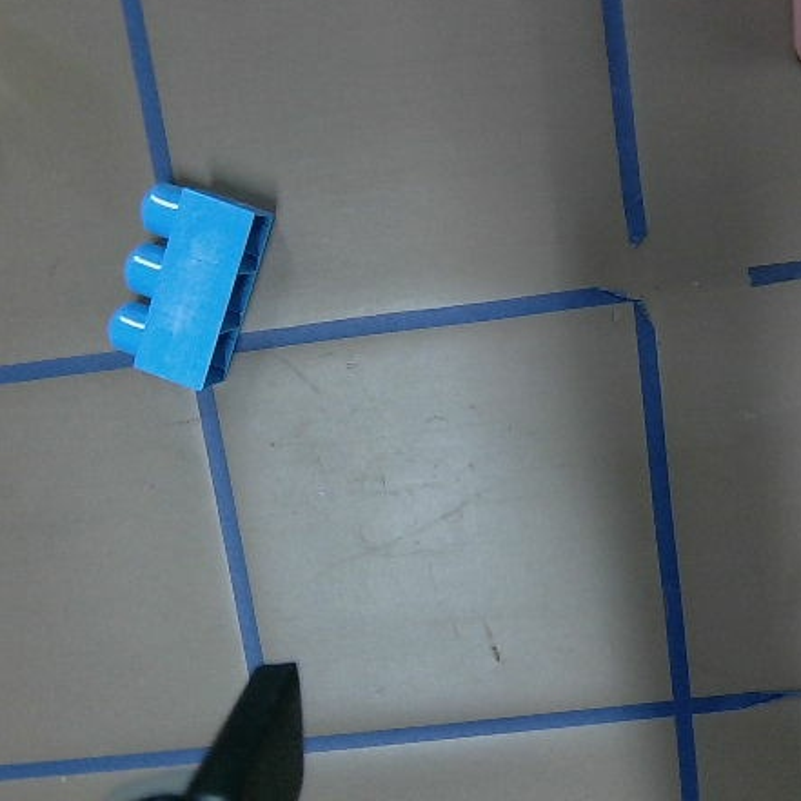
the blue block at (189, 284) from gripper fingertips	31.8 centimeters.
